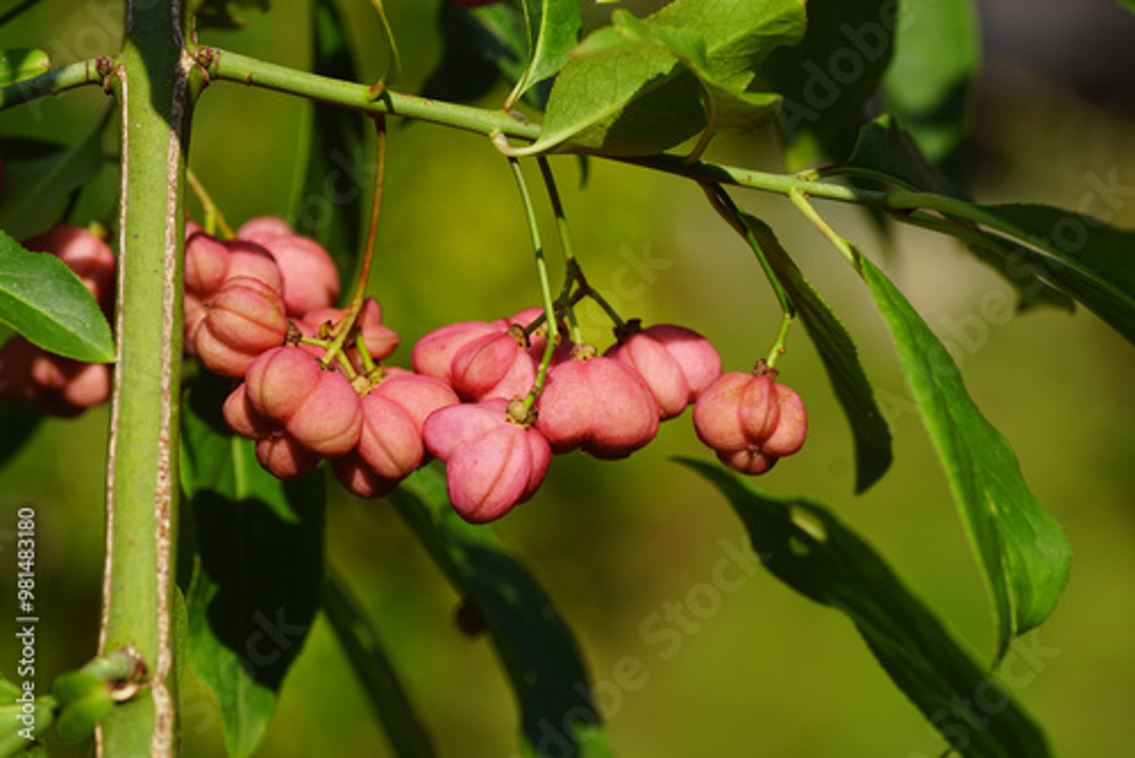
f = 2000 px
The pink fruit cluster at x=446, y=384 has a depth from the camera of 23 centimeters.
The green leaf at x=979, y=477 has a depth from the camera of 20 centimeters.
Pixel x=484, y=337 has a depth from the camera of 23 centimeters.
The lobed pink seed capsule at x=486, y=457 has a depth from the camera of 21 centimeters.
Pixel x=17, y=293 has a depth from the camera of 21 centimeters.
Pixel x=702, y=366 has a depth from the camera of 24 centimeters.
